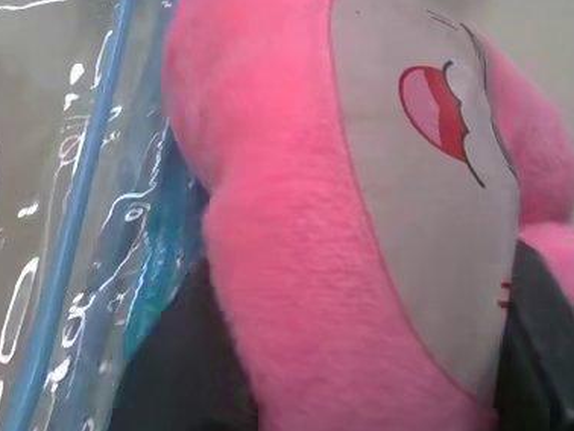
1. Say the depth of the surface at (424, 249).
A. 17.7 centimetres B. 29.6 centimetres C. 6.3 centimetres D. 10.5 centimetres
C. 6.3 centimetres
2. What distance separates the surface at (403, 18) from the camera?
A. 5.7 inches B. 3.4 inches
B. 3.4 inches
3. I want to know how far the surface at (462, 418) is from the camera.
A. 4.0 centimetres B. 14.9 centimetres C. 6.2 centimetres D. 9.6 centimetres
C. 6.2 centimetres
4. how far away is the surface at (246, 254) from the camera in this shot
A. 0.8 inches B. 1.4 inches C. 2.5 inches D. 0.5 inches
C. 2.5 inches
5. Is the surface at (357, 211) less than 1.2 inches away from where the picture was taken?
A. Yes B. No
B. No
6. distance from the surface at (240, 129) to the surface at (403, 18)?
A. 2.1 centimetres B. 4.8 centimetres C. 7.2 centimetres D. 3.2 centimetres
D. 3.2 centimetres
